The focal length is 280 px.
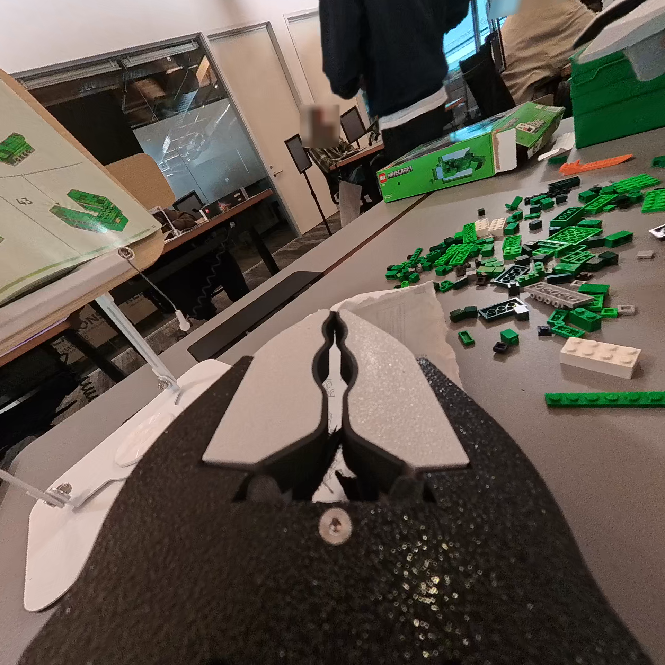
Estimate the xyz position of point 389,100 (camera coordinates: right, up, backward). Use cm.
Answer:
(21.6, 87.9, -106.0)

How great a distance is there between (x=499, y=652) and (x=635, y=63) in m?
0.433

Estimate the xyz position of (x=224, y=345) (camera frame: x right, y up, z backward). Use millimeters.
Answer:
(-163, -20, -422)

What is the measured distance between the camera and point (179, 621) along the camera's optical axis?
0.039m

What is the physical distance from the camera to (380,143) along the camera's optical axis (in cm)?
244.5

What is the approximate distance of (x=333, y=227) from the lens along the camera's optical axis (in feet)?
12.875

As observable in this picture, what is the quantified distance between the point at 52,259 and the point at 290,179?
4.481 metres

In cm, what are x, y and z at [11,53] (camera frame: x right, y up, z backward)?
(-269.2, 233.8, -233.8)

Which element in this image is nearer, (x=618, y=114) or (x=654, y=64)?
(x=654, y=64)

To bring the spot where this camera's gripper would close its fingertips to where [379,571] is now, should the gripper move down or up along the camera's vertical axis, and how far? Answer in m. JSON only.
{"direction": "down", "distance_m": 0.047}

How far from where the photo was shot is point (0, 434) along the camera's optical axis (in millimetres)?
1452

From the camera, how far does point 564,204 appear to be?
1.126ft

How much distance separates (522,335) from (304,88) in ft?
16.730

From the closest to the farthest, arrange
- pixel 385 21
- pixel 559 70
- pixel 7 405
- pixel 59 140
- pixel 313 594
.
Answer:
1. pixel 313 594
2. pixel 59 140
3. pixel 385 21
4. pixel 559 70
5. pixel 7 405

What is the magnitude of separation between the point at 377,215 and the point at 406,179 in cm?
10.1

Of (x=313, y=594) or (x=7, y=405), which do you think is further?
(x=7, y=405)

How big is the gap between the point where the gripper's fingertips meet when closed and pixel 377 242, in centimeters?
41.0

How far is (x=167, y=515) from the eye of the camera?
54 mm

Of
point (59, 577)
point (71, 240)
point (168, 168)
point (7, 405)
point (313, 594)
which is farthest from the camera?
point (168, 168)

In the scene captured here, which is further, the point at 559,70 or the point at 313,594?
the point at 559,70

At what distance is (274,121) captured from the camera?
382.5 centimetres

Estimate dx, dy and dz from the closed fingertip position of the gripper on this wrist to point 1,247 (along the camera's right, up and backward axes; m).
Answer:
(-0.240, 0.053, -0.058)

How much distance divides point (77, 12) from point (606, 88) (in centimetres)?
426.3

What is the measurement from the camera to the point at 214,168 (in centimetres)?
349.2

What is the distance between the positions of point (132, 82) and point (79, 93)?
506mm

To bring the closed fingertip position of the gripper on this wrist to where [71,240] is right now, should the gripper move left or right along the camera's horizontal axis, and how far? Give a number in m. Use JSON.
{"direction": "left", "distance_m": 0.224}

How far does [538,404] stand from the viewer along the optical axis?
0.167 metres
